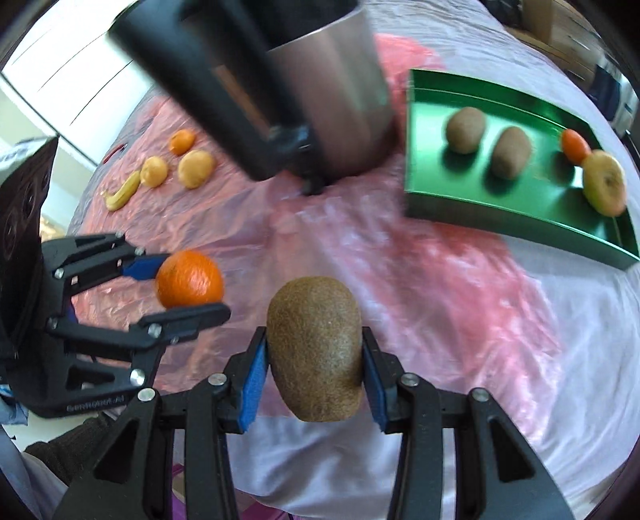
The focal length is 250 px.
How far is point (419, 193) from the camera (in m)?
0.16
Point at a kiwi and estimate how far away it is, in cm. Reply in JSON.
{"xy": [315, 348], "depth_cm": 9.1}
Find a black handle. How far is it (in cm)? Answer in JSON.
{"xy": [263, 100], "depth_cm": 14.0}
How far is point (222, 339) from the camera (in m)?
0.19
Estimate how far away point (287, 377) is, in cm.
9.3
